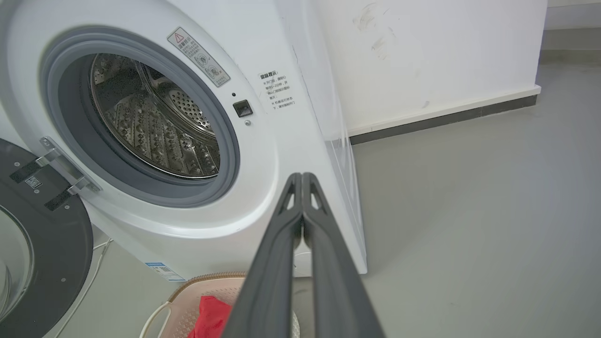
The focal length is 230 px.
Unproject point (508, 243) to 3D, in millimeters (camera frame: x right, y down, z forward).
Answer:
(478, 177, 505)

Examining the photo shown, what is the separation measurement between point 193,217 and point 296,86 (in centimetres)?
39.0

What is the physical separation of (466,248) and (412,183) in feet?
0.835

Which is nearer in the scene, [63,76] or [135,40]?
[135,40]

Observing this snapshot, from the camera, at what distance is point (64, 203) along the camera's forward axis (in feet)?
1.448

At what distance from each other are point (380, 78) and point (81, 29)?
0.819 metres

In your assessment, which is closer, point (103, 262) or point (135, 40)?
point (135, 40)

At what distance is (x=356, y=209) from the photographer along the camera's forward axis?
0.597 meters

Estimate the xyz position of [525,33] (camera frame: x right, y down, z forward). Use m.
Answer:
(0.715, -0.419, 0.683)

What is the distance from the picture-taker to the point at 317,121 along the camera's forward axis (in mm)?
315

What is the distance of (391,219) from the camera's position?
66.7 cm

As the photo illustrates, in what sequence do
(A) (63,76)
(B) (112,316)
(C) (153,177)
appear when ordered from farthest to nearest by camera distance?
(B) (112,316) > (C) (153,177) > (A) (63,76)

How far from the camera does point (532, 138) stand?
27.59 inches

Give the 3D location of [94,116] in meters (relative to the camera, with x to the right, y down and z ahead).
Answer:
(-0.422, -0.102, 0.463)

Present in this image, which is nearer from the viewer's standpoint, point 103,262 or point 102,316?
point 102,316

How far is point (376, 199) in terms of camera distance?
74.7 centimetres

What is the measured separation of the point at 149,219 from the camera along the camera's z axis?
0.542 metres

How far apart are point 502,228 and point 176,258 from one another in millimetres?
825

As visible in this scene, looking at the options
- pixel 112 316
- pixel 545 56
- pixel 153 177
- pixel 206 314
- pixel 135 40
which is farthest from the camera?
pixel 545 56

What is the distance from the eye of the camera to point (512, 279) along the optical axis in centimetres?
45.2

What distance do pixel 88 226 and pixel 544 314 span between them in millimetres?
919

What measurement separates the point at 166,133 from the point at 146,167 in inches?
10.02

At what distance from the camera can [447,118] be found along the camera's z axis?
88.3 centimetres
